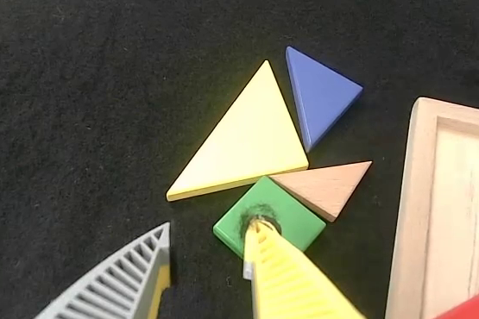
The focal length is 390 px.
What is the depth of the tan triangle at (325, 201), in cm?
17.7
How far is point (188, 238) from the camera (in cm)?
17.6
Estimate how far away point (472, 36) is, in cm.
22.0
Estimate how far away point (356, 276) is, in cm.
16.5
